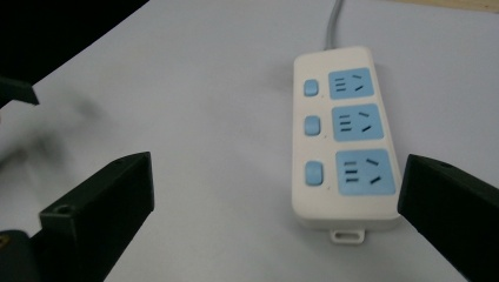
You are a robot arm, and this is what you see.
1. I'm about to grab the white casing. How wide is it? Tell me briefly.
The real-world width of the white casing is close to 2.7 inches.
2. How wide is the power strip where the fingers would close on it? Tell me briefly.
A gripper closing on the power strip needs an opening of about 2.7 inches.
